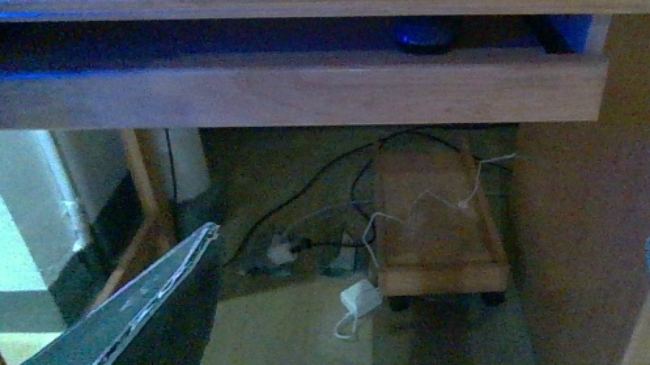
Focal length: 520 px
Q: Estimate how much forward motion is left before the fingertips draw even with the mouse at x=427, y=37.
A. 3.4 inches
B. 10.5 inches
C. 18.4 inches
D. 6.0 inches
A: B.
Q: is it lined up with the mouse at x=427, y=37 within 1.1 inches or not
A. No
B. Yes
A: A.
